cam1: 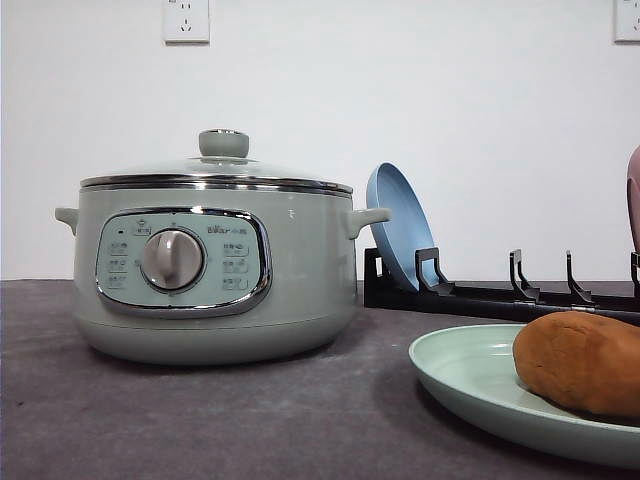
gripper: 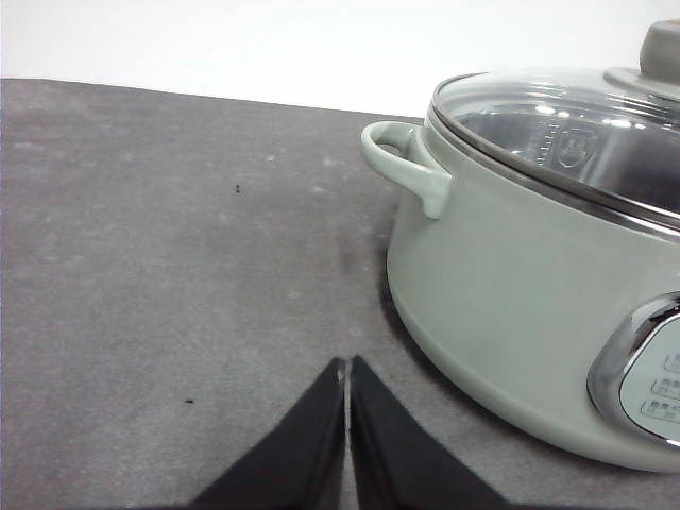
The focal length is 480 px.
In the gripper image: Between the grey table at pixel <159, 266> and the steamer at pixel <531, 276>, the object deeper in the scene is the grey table.
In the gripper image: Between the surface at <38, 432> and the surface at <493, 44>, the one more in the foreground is the surface at <38, 432>.
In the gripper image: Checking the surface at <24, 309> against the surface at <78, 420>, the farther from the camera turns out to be the surface at <24, 309>.
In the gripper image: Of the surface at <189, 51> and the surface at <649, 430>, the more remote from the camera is the surface at <189, 51>.
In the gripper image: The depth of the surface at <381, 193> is 49.8 cm.
